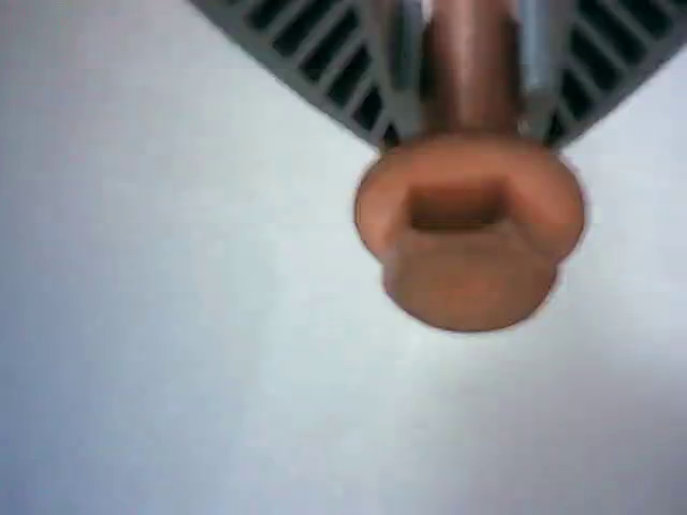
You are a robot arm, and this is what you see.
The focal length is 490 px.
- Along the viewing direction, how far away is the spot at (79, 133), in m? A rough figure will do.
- 0.14 m
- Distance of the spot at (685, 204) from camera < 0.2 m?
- Yes
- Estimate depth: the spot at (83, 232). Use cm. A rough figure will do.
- 16 cm
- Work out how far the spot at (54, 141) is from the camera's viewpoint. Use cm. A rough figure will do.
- 14 cm
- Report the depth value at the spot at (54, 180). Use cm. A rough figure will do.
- 15 cm
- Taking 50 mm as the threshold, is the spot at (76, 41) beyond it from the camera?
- Yes
